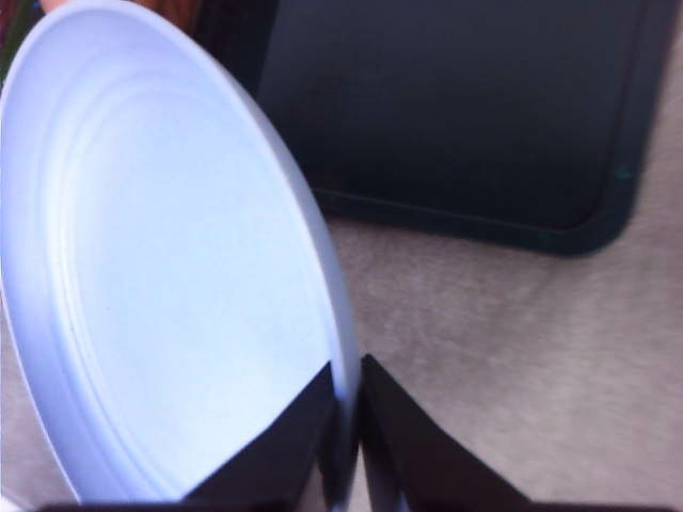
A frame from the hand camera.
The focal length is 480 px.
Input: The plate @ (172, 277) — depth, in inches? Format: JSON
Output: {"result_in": 6.6}
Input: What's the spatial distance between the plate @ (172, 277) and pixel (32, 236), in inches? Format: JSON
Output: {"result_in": 3.6}
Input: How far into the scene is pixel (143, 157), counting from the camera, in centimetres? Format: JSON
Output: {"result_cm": 15.9}
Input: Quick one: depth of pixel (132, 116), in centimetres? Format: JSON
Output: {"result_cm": 15.4}
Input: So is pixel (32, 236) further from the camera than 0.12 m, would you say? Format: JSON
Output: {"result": true}
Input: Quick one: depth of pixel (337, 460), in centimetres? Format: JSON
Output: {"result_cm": 9.7}
